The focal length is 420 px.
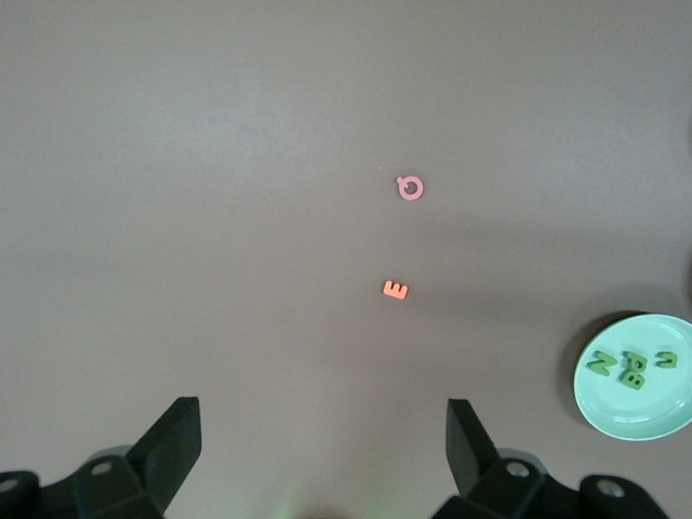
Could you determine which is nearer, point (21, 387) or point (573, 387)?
point (573, 387)

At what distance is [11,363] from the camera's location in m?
0.67

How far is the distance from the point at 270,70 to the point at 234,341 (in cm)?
39.5

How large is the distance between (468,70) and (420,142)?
0.360 feet

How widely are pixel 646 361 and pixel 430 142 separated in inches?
17.84

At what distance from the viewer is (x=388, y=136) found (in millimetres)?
572

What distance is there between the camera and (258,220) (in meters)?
0.60

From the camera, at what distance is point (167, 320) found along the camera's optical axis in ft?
2.11

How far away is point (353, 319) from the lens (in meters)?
0.63

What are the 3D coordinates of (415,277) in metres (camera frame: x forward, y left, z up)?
(0.612, -0.096, -0.019)

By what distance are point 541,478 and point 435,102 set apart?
53.6cm

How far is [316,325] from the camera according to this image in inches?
24.99

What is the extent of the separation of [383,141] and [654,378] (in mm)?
536

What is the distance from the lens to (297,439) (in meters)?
0.68

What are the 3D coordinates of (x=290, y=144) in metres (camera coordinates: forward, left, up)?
(0.580, 0.082, 0.166)

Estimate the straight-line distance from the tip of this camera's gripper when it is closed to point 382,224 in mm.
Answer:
453

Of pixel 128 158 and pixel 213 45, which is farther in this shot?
pixel 128 158

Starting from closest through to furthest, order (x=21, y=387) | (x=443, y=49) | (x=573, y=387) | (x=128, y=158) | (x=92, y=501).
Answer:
(x=92, y=501)
(x=443, y=49)
(x=128, y=158)
(x=573, y=387)
(x=21, y=387)

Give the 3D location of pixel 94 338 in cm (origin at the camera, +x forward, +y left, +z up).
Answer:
(65.7, 40.3, -11.8)

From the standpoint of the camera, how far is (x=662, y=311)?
1.987ft

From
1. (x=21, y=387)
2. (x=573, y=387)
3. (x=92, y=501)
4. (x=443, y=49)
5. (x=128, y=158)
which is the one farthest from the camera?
(x=21, y=387)

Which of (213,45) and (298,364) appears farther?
(298,364)

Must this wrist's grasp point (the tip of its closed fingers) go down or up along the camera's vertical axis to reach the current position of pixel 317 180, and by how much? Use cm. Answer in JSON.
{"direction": "up", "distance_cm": 18.0}

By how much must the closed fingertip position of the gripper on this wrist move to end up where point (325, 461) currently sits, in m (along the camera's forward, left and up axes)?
(0.519, 0.028, -0.260)

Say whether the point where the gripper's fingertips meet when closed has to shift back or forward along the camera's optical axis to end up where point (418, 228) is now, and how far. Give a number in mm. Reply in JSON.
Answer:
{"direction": "forward", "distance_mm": 432}

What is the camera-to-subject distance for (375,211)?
1.950 ft

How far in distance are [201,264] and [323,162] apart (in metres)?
0.24
